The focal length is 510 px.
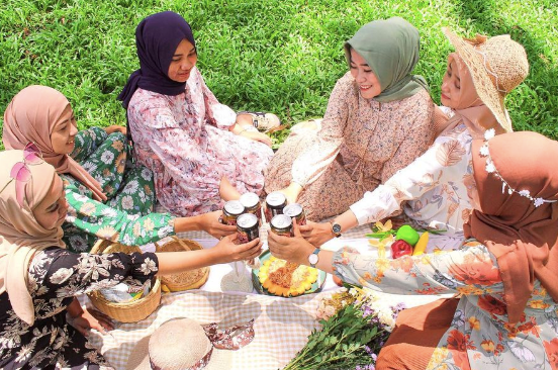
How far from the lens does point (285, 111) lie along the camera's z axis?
5241mm

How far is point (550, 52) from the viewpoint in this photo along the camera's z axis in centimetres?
558

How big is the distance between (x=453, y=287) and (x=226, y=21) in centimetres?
436

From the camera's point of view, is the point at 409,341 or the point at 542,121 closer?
the point at 409,341

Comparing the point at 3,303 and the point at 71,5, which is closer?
the point at 3,303

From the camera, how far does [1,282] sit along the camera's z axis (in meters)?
2.64

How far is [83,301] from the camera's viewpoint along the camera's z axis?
368cm

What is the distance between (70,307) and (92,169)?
1.06m

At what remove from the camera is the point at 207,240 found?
4.23m

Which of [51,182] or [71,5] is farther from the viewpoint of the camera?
[71,5]

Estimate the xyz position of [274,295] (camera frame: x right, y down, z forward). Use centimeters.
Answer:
(-3, 79, 371)

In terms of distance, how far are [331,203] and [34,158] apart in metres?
2.33

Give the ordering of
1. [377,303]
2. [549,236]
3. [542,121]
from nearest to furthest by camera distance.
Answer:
[549,236], [377,303], [542,121]

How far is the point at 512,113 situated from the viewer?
507cm

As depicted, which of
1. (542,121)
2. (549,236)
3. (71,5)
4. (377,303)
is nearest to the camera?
(549,236)

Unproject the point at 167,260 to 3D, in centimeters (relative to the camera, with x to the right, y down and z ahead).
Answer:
(-69, 46, 318)

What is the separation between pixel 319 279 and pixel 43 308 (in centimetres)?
184

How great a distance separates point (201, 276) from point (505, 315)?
6.84 ft

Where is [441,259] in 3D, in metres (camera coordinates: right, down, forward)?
(0.83, 0.38, 2.64)

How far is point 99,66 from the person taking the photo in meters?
5.39

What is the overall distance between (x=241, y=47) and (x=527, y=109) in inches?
121

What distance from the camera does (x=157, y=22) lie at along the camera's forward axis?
3.78 metres

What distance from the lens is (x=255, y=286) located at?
381 centimetres
